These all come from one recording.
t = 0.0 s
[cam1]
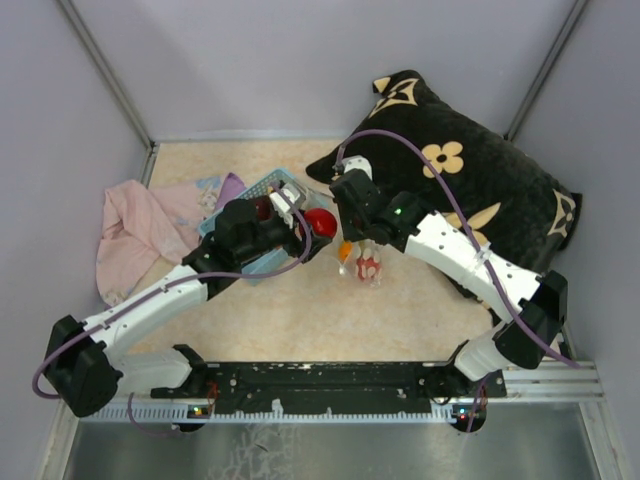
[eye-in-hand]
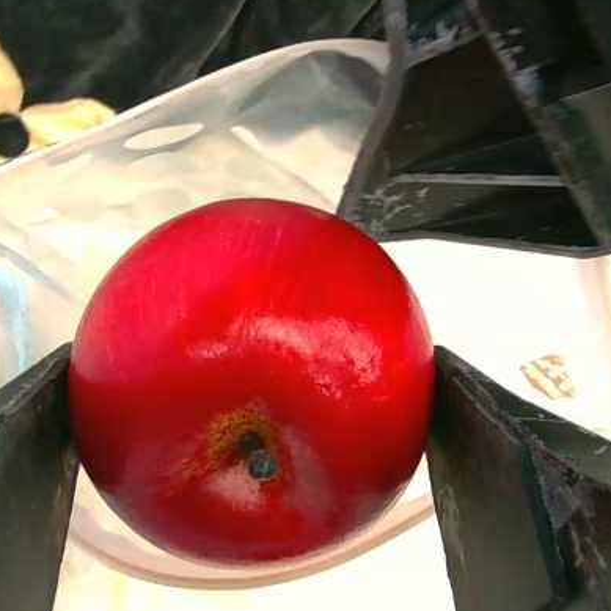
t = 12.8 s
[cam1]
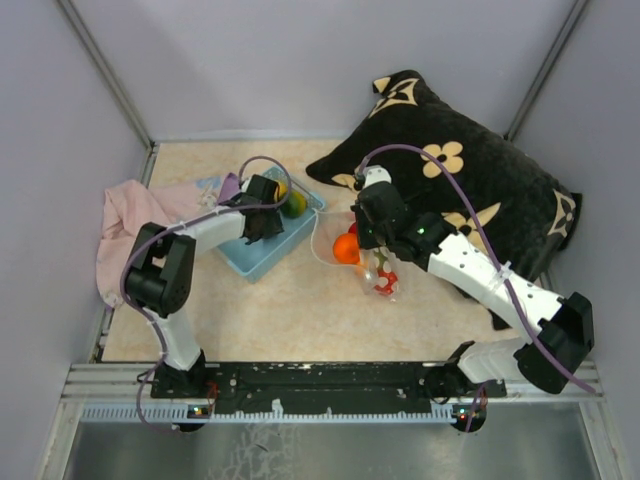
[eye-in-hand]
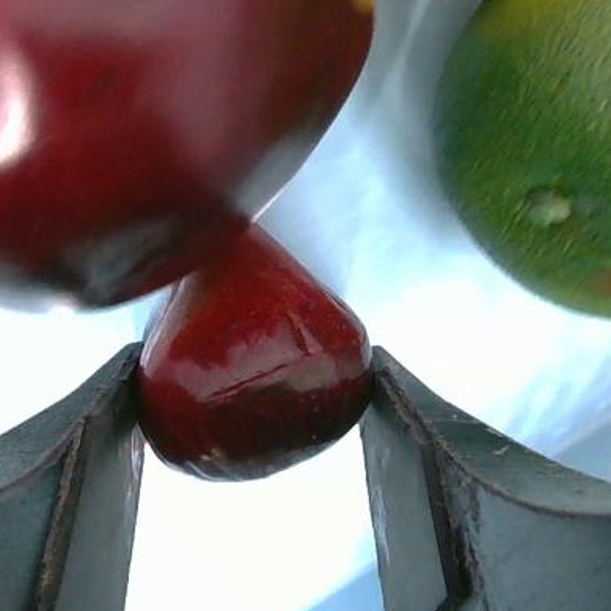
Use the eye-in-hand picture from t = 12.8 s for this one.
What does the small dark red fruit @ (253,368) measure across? ~46 millimeters
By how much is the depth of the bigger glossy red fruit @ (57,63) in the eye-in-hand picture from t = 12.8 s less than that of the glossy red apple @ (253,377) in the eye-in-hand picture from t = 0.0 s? 37 millimeters
